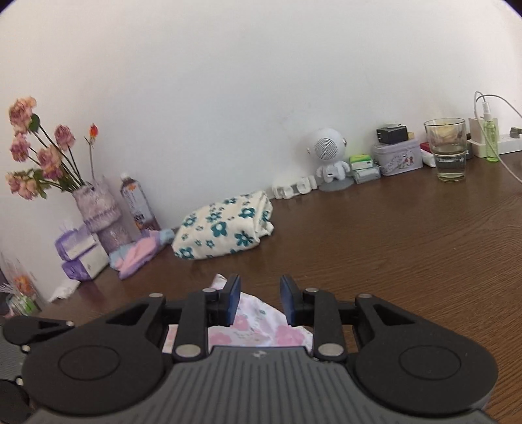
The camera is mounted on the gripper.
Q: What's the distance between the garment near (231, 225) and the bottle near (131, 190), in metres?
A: 0.396m
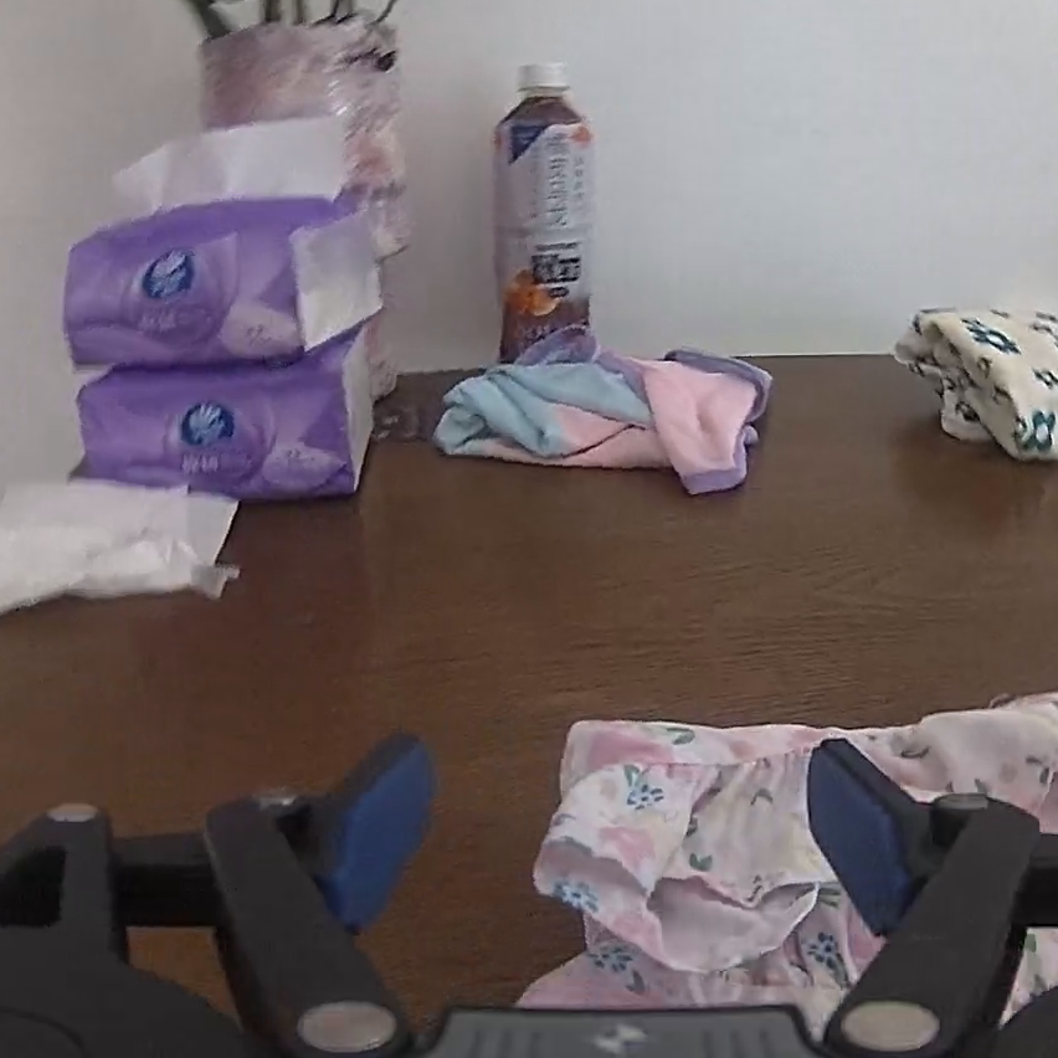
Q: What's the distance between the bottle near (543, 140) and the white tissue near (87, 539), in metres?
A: 0.357m
